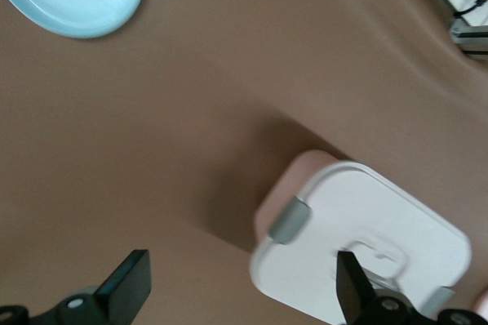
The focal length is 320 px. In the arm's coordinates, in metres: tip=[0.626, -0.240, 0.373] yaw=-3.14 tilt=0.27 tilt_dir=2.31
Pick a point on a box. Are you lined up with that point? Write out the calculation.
Box: pixel (362, 243)
Where the gripper would land: (214, 123)
Offset right in the picture: about 0.199 m
Offset up in the picture: about -0.159 m
Picture right, in the arm's axes = (cos(yaw), sin(yaw)) = (cos(-3.14), sin(-3.14)) = (-1.000, -0.002)
Picture up, in the arm's axes = (-sin(yaw), cos(yaw)) = (0.002, -1.000)
Move = offset right * picture right + offset up * picture up = 0.199 * (-1.000, -0.002) + (-0.159) * (0.002, -1.000) = (-0.199, 0.159) m
Goal = tip + move = (0.626, -0.240) + (-0.199, 0.159) = (0.427, -0.081) m
Distance to move = sqrt((-0.199)^2 + 0.159^2) = 0.255 m
Lined up (within 0.02 m)? 0.255 >= 0.02, so no
